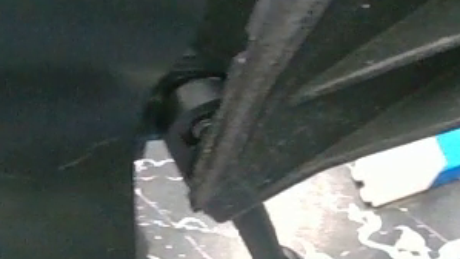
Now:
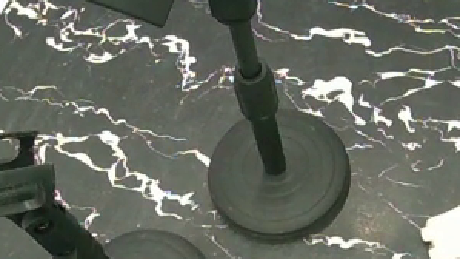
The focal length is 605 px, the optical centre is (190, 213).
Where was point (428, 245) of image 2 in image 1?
[359, 185]
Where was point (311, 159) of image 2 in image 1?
hidden
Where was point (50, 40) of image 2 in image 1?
out of view
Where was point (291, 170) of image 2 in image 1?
hidden
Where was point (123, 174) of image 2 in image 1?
hidden
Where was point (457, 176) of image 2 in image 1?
hidden
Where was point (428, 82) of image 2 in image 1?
hidden
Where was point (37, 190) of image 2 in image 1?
out of view
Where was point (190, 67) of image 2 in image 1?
hidden
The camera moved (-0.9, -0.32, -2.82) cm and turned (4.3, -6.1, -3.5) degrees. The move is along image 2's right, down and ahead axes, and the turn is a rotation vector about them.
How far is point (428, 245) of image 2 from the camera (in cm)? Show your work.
Same point in image 1: (359, 185)
Lens distortion: small
With the camera's turn undone = (359, 185) rotated by (-4.3, 6.1, 3.5) degrees = (431, 243)
Disparity in x = 431 − 428 = 3 px, too small to triangulate
Depth by eye ≈ 43.0 cm
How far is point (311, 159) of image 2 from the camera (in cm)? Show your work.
Same point in image 1: hidden, so can't triangulate
Depth by eye ≈ 46.9 cm
